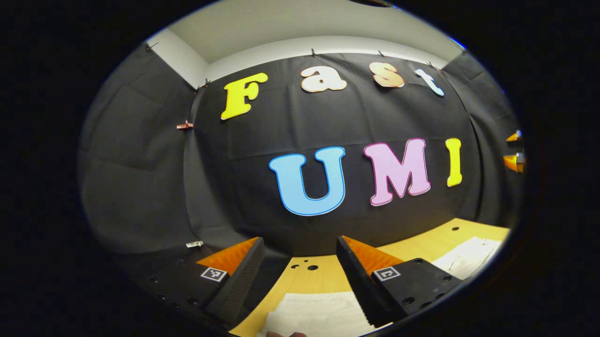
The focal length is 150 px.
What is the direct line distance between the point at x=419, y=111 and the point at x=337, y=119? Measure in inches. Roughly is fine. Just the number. 17
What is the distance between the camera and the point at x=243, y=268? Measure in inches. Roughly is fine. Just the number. 3
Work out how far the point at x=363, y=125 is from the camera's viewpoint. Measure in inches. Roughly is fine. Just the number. 22
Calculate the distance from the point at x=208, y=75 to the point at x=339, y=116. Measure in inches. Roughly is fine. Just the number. 37
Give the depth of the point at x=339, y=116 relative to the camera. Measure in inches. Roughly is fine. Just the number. 22
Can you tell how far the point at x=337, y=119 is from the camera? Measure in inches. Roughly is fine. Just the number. 22
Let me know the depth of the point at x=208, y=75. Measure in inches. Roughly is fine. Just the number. 27
